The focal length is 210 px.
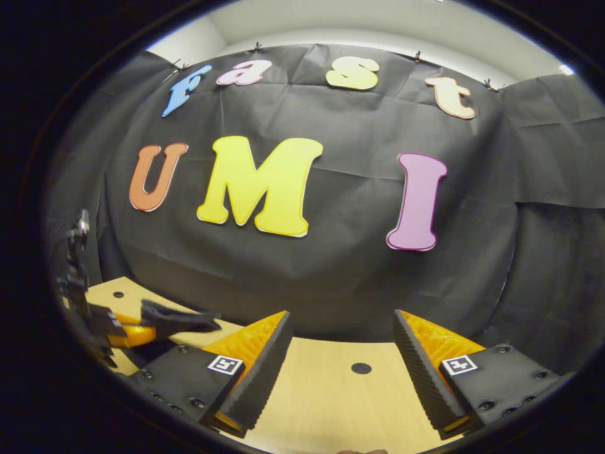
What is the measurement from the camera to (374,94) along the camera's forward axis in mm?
486

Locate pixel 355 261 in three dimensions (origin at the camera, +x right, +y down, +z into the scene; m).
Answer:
(0.129, 0.097, 0.479)

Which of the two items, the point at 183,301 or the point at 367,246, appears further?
the point at 183,301

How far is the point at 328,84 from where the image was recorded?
504 mm

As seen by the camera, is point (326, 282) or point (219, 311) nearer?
point (326, 282)

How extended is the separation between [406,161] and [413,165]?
23mm

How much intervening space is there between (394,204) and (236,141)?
484 millimetres

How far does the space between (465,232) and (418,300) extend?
270 millimetres

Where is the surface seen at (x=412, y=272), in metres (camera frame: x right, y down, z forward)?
(0.292, 0.141, 0.470)

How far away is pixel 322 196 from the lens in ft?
1.60

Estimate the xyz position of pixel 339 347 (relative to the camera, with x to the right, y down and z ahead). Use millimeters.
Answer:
(89, 393, 475)

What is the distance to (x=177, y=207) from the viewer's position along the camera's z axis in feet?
1.81

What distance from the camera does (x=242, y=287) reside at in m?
0.53

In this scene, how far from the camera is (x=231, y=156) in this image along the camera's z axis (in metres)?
0.52

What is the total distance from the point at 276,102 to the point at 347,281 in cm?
63.4

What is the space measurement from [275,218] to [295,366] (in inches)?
16.58

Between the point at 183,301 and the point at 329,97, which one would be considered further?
the point at 183,301

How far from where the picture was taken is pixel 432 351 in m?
0.07

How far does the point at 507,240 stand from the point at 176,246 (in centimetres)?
107.2

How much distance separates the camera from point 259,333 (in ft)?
0.35

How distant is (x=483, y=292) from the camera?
1.379ft
